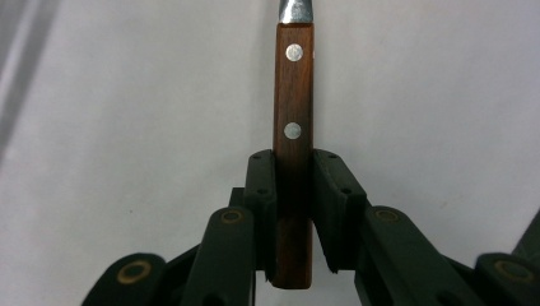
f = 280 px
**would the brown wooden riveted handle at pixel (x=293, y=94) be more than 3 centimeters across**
No

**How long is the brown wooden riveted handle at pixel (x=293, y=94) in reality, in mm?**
88 millimeters

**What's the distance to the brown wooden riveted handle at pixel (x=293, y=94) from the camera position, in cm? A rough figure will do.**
9 centimeters

